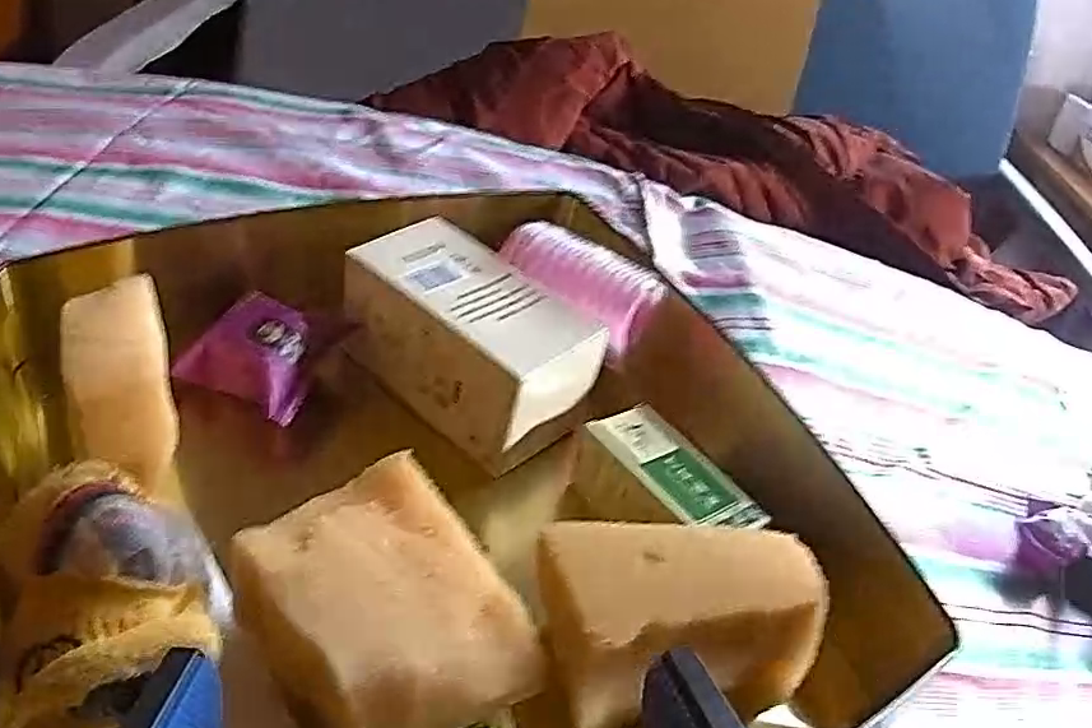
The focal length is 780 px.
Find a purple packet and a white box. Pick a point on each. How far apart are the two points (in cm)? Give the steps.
Purple packet: pixel (258, 351), depth ≈ 29.4 cm
White box: pixel (468, 344), depth ≈ 27.9 cm
Offset across the image ≈ 8.0 cm
Depth offset = 29.4 - 27.9 = 1.5 cm
Straight-line distance = sqrt(offset across the image^2 + depth offset^2) = sqrt(8.0^2 + 1.5^2) = 8.1 cm
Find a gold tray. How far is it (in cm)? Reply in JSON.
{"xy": [28, 376], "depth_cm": 30.4}
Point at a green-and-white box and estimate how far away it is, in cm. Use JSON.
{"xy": [659, 472], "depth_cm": 26.9}
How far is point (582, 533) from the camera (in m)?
0.23
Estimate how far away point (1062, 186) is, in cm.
94.4
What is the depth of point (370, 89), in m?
1.00
